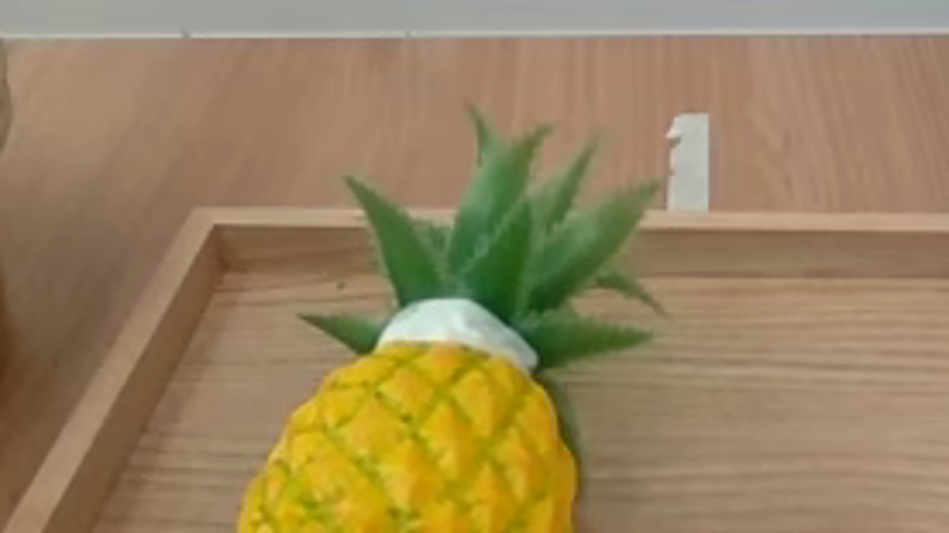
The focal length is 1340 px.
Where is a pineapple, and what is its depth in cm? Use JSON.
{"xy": [421, 472], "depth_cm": 21.2}
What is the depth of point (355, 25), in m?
0.483
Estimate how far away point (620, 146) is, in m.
0.418
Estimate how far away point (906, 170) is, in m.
0.402
